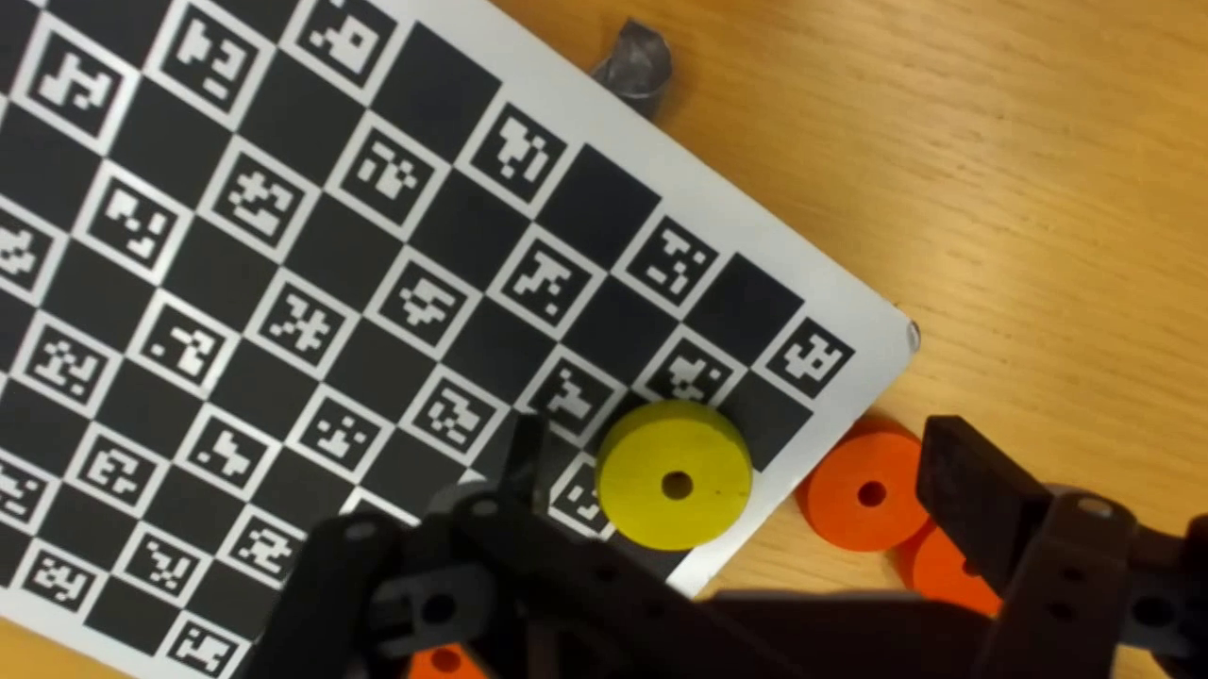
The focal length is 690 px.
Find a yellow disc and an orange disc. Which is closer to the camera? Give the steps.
Yellow disc: at (673, 470), depth ≈ 16.1 cm
Orange disc: at (865, 515), depth ≈ 18.3 cm
Depths: 16.1 < 18.3
Answer: yellow disc
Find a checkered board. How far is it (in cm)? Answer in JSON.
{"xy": [362, 241], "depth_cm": 15.0}
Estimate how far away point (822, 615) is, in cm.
9.3
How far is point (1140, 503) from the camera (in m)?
0.198
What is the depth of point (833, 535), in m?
0.185
